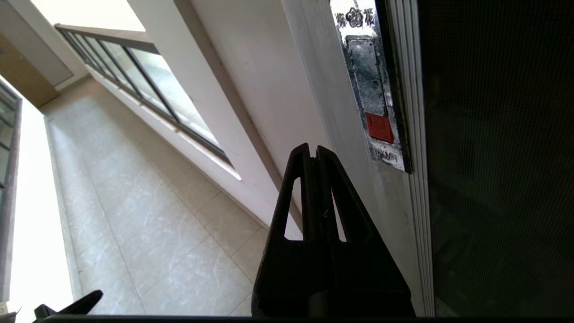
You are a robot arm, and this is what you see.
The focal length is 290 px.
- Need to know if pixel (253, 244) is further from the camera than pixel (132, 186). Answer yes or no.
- no
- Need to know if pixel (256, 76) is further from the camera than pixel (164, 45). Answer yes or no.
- no
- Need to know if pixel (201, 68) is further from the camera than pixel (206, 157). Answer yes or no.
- no
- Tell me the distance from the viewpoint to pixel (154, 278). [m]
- 2.04 metres
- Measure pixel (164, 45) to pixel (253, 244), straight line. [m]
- 1.32 metres
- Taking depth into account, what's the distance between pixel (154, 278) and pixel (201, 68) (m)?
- 1.74 metres
